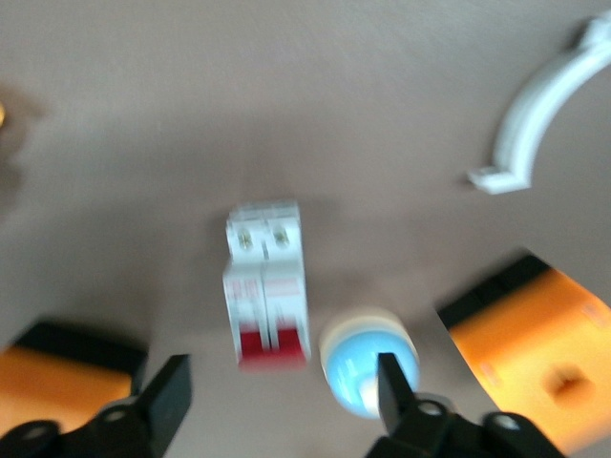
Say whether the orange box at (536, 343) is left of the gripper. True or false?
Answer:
false
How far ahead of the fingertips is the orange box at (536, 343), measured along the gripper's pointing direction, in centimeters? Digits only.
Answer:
2.0
